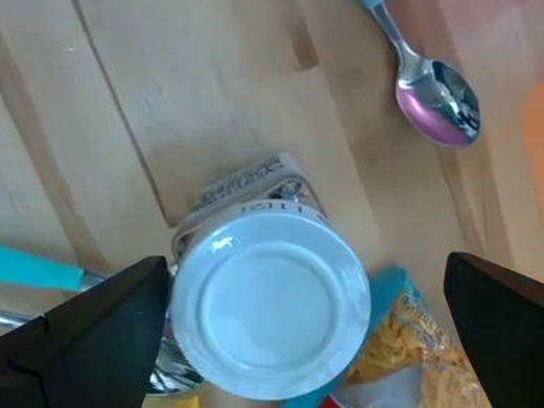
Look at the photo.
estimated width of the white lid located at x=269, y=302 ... 4 cm
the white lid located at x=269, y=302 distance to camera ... 10 cm
